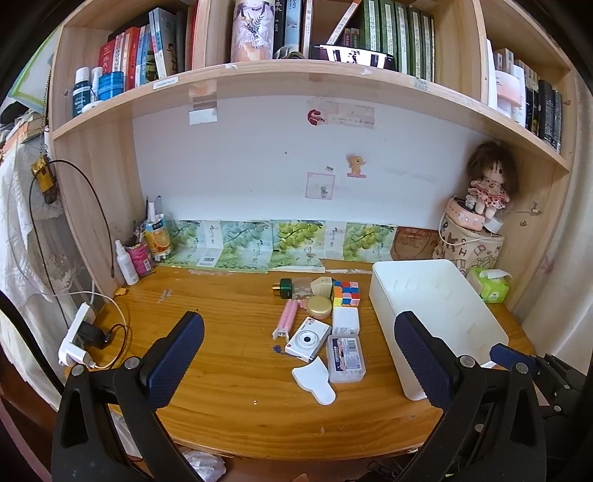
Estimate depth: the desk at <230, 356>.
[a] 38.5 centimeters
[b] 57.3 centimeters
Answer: a
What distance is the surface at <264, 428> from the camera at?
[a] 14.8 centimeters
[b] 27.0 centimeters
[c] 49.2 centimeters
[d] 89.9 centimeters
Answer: b
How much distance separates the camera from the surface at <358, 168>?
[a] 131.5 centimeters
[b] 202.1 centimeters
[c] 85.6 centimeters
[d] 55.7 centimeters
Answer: d
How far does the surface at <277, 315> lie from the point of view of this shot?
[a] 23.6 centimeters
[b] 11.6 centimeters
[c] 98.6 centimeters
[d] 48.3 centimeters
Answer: d
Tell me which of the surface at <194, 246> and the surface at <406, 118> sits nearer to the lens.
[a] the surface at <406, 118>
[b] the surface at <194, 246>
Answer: a
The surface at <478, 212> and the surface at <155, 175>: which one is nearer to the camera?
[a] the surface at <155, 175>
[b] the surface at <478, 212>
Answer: b
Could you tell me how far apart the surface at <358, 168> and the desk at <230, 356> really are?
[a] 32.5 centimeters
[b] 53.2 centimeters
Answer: b
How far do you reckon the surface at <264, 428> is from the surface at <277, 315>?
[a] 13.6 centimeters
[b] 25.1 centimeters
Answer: b
